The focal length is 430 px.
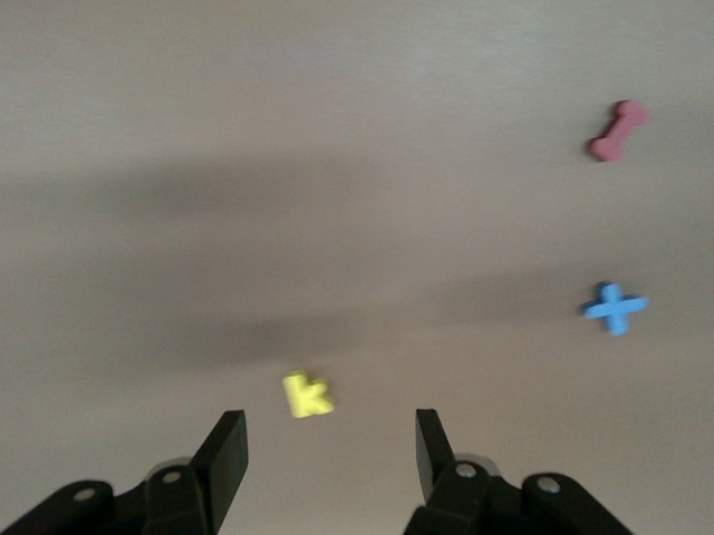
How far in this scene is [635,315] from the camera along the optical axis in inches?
11.58

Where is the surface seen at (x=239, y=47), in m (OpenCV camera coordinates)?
(-0.065, -0.120, 0.232)

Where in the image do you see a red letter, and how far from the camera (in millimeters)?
(617, 132), 250 millimeters

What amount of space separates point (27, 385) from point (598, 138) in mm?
403

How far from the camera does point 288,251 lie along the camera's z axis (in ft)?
0.888

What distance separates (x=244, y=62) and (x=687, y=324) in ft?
1.098

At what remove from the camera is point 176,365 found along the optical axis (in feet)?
0.961

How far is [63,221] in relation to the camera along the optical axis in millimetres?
258

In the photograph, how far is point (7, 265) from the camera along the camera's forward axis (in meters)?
0.266

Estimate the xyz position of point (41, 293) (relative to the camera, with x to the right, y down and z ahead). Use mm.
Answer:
(-202, 16, 272)

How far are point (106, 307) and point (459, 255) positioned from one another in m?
0.229

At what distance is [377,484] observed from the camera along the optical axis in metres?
0.331

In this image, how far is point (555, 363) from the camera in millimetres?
305

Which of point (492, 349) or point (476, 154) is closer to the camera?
point (476, 154)

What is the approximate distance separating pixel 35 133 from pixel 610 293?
14.31 inches

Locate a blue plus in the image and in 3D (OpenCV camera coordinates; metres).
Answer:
(615, 308), at (0.170, 0.026, 0.285)

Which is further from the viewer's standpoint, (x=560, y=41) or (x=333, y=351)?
(x=333, y=351)

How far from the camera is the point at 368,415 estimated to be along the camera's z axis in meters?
0.311

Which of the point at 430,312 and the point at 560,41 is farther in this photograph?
the point at 430,312
